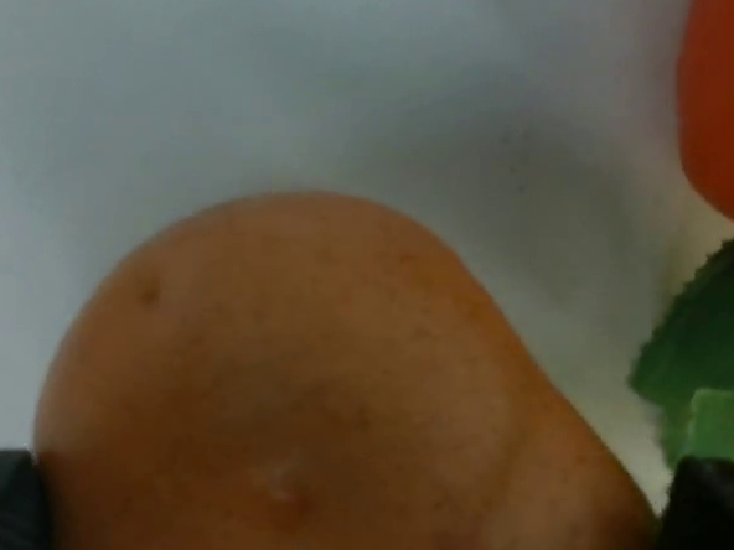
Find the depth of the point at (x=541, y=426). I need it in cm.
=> 11.0
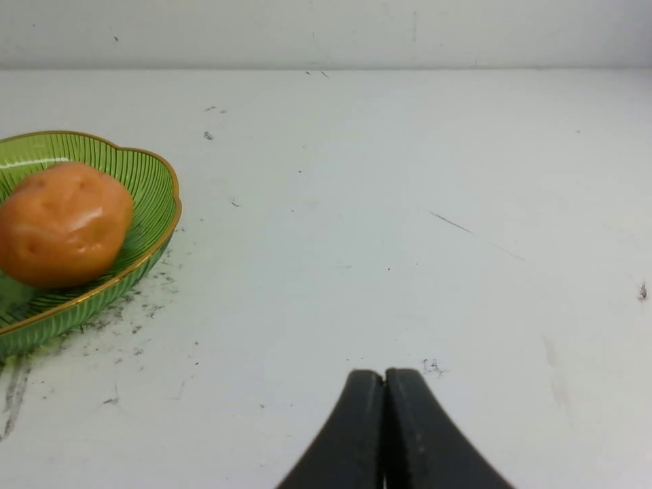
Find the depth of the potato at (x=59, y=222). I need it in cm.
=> 35.7
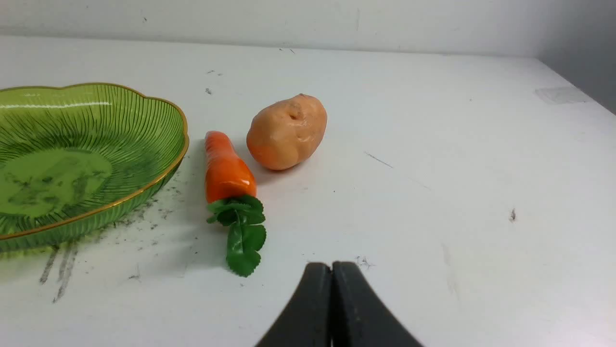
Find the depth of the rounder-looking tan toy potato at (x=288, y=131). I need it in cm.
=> 38.4
